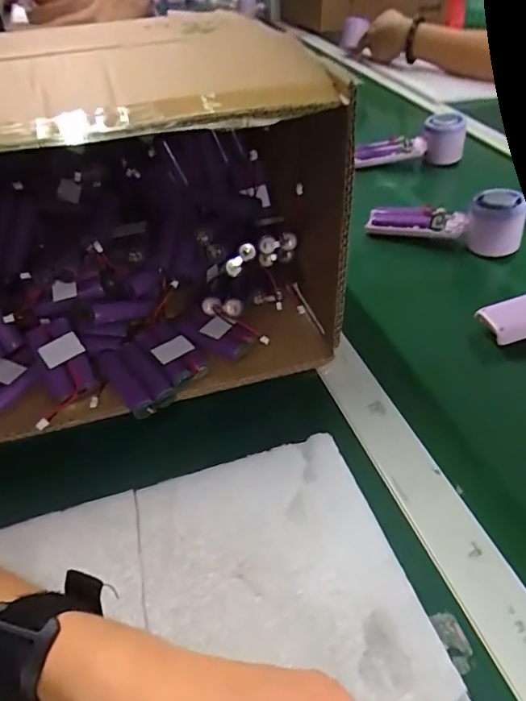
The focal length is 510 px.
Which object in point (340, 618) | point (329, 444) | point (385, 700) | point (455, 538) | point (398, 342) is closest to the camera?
point (385, 700)

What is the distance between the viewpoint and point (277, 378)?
1.416 feet

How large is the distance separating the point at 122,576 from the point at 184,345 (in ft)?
0.610

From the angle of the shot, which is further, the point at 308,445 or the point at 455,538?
the point at 308,445

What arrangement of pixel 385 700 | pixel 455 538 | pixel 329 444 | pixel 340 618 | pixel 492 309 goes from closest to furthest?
pixel 385 700 → pixel 340 618 → pixel 455 538 → pixel 329 444 → pixel 492 309

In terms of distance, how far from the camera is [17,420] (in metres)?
0.383

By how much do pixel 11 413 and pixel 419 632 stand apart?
12.34 inches

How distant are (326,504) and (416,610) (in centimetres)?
7.8

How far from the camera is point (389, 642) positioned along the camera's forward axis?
0.892ft

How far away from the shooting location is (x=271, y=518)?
323mm

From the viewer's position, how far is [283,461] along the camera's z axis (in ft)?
1.168

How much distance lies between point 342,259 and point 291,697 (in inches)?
10.79

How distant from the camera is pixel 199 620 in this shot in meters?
0.282

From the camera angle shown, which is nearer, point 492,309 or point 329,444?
point 329,444

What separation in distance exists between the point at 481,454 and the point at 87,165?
0.508m

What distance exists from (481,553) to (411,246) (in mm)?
359

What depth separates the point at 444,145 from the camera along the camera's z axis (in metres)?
0.740

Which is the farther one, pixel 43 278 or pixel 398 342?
pixel 398 342

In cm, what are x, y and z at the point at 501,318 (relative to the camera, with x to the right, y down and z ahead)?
(21.1, -2.8, 45.4)

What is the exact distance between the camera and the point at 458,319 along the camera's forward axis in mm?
510

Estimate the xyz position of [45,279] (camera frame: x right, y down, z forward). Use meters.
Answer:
(-0.180, -0.059, 0.425)

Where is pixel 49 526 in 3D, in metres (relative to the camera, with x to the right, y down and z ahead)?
(-0.136, 0.112, 0.328)

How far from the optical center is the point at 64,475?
1.345 feet
